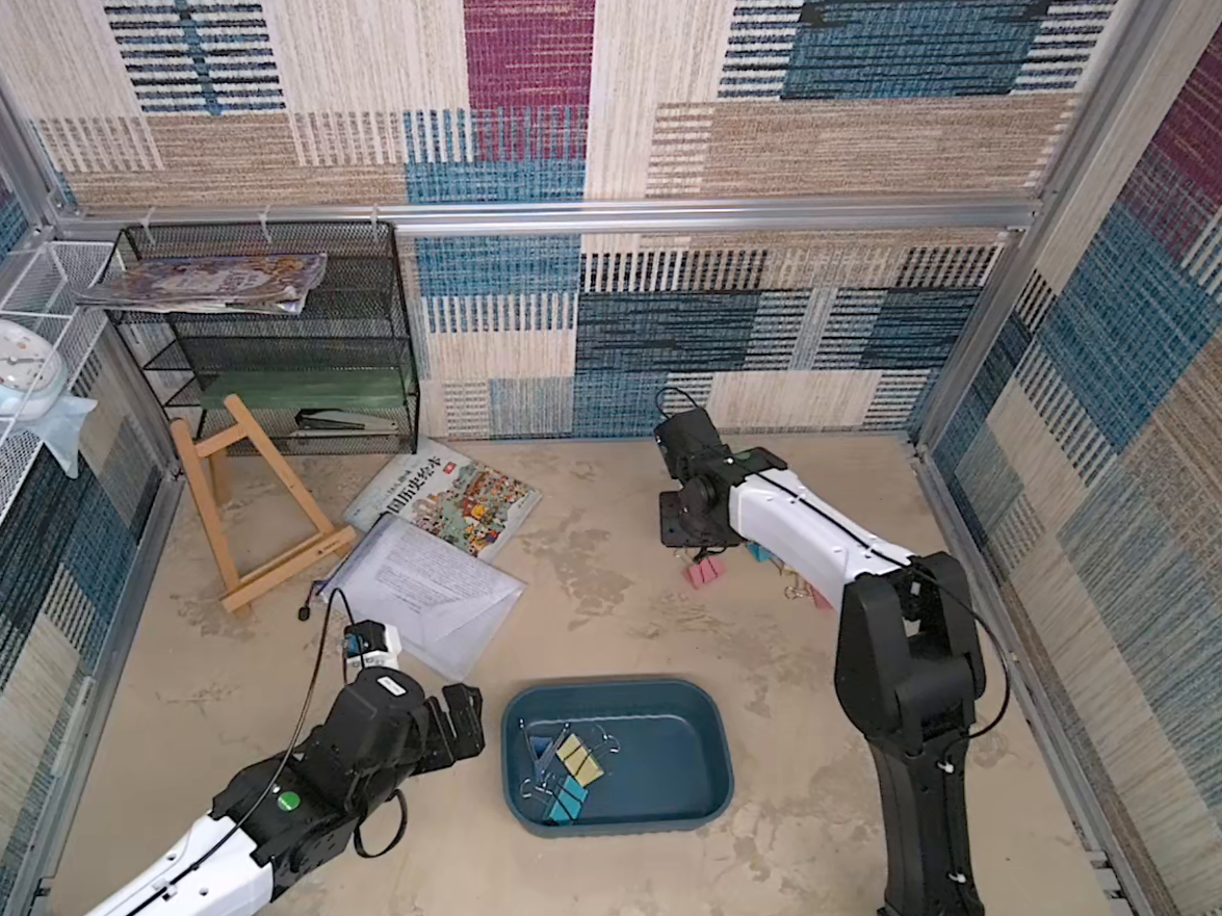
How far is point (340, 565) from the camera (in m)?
1.072
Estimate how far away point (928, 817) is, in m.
0.618
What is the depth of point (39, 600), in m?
0.928
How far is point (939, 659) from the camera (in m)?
0.596
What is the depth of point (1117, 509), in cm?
87.8
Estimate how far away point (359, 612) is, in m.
1.037
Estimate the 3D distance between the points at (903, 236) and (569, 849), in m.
0.855
